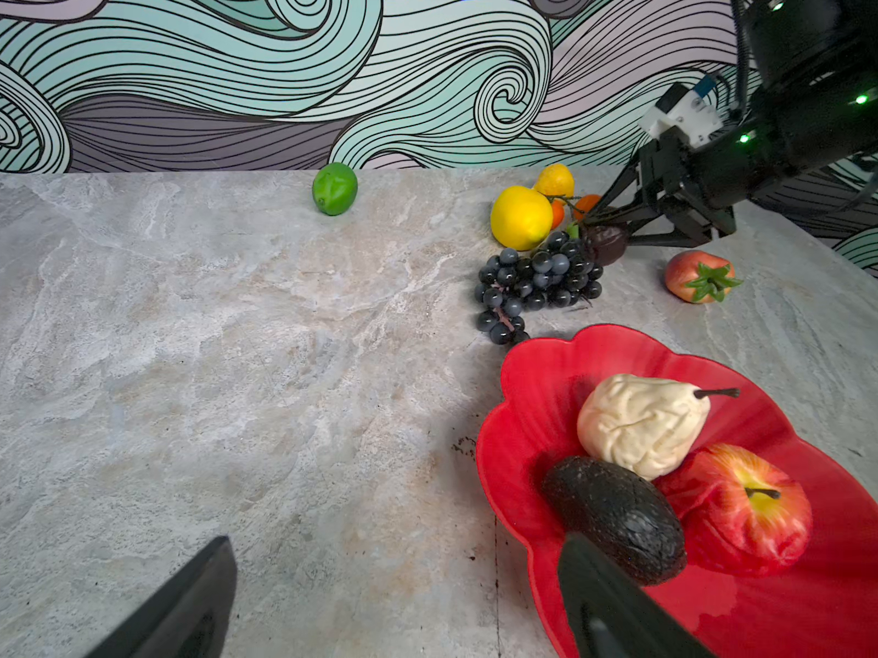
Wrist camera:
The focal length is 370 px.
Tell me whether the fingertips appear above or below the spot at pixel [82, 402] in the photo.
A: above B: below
B

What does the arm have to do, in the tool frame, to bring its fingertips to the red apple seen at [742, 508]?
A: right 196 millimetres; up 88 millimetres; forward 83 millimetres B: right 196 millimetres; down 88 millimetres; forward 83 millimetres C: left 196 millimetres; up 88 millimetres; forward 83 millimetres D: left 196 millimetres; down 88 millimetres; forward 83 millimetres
B

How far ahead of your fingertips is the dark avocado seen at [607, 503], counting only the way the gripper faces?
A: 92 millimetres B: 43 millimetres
A

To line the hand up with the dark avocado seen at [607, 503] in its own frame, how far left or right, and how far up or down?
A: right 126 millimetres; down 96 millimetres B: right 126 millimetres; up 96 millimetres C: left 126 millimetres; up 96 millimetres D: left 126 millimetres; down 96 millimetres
A

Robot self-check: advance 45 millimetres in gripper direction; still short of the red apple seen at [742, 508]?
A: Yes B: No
A

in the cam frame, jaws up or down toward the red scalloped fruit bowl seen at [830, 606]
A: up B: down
B

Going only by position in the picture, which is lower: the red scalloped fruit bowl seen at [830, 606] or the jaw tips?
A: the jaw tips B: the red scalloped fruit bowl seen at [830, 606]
B

